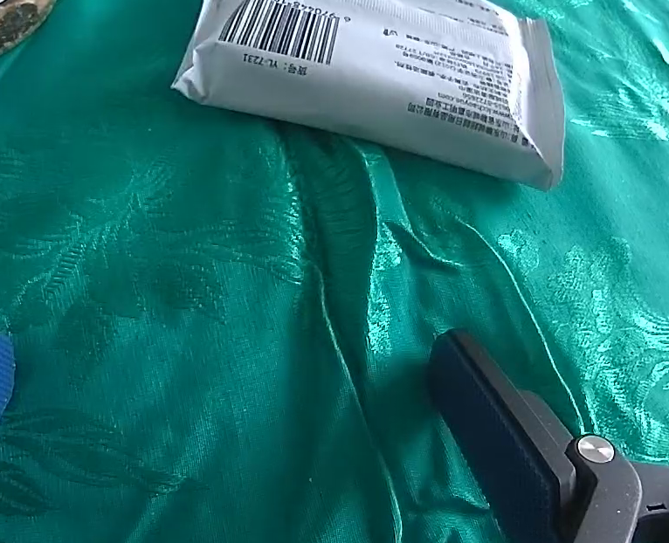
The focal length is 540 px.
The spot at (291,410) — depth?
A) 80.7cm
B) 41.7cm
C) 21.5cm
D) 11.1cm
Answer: D
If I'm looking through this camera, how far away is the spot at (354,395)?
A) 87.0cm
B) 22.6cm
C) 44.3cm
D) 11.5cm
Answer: D
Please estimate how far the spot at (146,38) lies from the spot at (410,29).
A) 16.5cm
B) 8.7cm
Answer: B
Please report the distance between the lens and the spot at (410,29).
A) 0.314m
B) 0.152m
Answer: B
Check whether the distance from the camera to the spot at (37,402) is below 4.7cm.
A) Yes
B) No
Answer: B
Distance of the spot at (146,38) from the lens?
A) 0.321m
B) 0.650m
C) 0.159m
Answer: C
